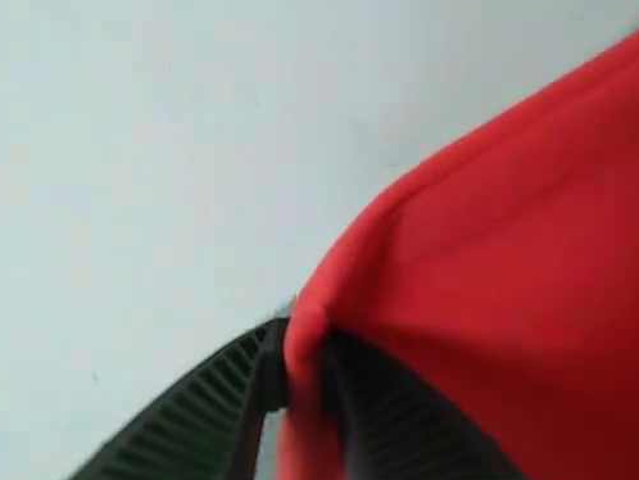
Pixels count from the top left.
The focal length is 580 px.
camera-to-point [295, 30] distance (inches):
11.2
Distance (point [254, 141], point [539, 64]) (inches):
5.4
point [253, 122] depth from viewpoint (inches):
11.6
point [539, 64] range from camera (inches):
9.8
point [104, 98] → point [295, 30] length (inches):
4.1
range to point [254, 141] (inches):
11.6
